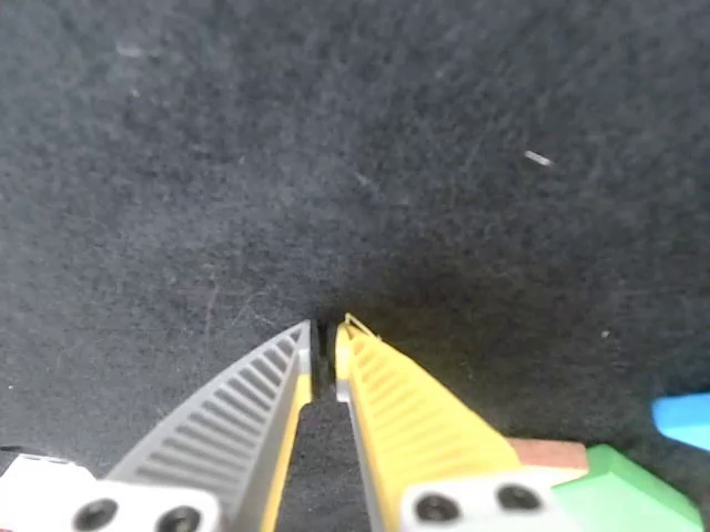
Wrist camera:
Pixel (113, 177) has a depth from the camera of 9 cm.
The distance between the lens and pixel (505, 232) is 8 cm.
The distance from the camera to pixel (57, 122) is 8 cm.
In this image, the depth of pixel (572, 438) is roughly 12 cm.
